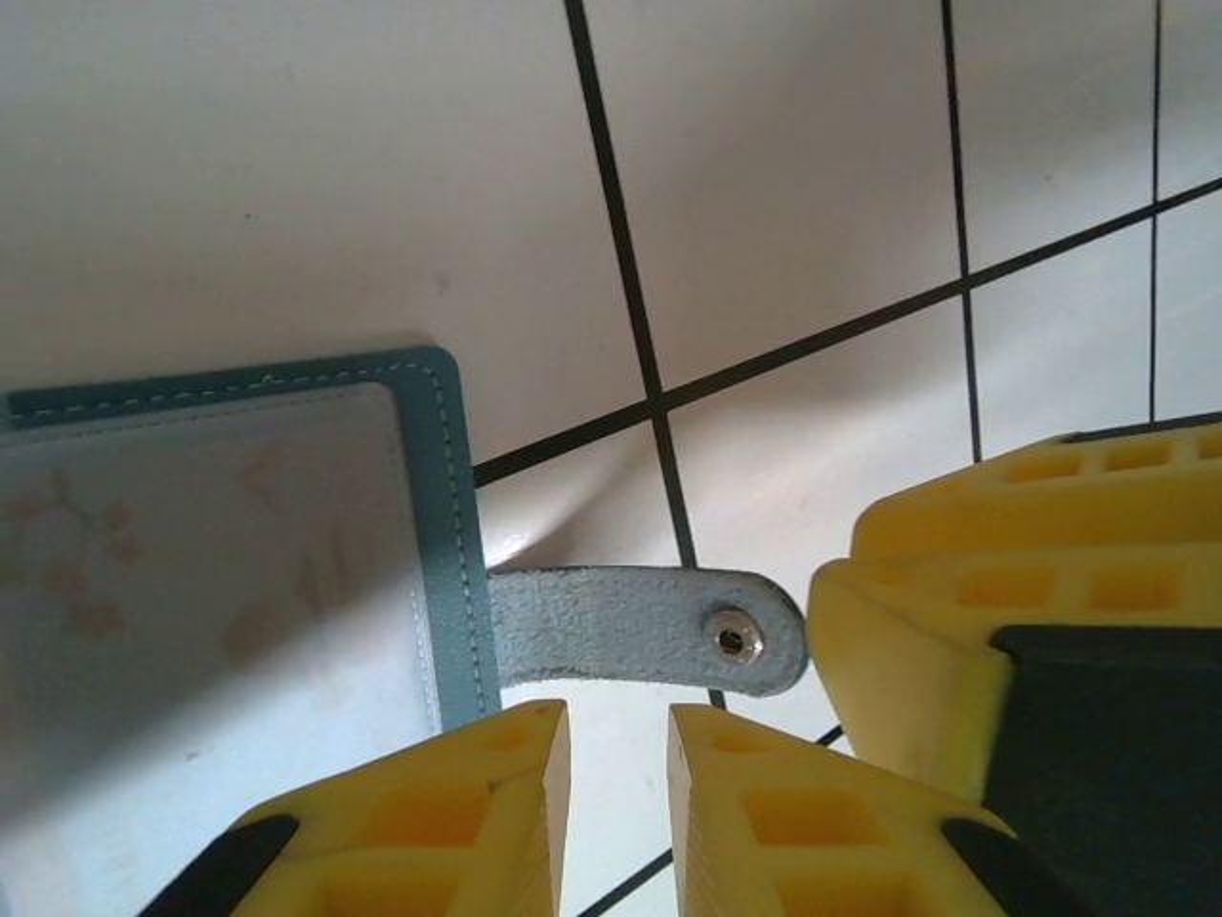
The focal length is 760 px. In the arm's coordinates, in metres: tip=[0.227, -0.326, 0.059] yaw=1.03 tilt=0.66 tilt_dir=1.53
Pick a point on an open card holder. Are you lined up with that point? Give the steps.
Open card holder: at (451, 554)
Going straight down, the gripper lands at: (475, 630)
Error right in the picture ≈ -0.005 m
Error up in the picture ≈ 0.014 m
Picture right, in the arm's axes = (cos(yaw), sin(yaw)) = (cos(1.03), sin(1.03)) = (0.515, 0.857)
Picture up, in the arm's axes = (-sin(yaw), cos(yaw)) = (-0.857, 0.515)
Move = error right · picture right + error up · picture up = -0.005 · (0.515, 0.857) + 0.014 · (-0.857, 0.515) = (-0.015, 0.003) m
Goal = tip + move = (0.227, -0.326) + (-0.015, 0.003) = (0.212, -0.323) m
Distance to move = √((-0.015)² + 0.003²) = 0.015 m
Lined up (within 0.02 m)? 0.015 < 0.02, so yes
